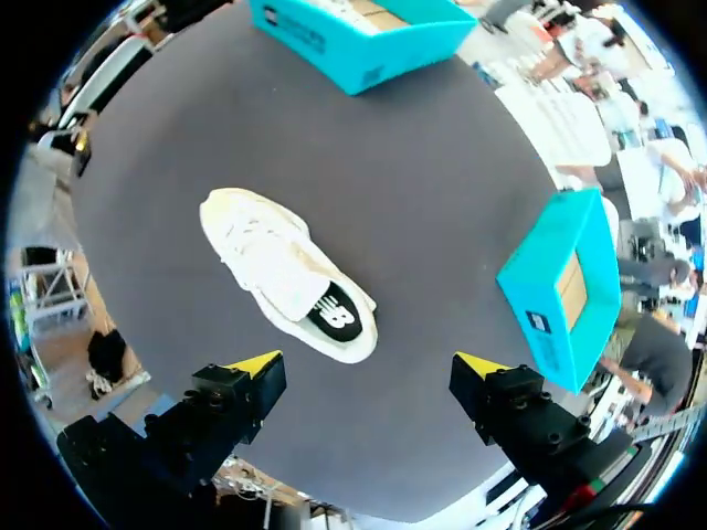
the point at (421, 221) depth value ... 35.3cm
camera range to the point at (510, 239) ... 39.5cm
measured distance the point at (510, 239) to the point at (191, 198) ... 57.6cm
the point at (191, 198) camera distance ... 27.7cm
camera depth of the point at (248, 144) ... 28.8cm
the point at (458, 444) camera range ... 41.9cm
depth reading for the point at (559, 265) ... 26.6cm
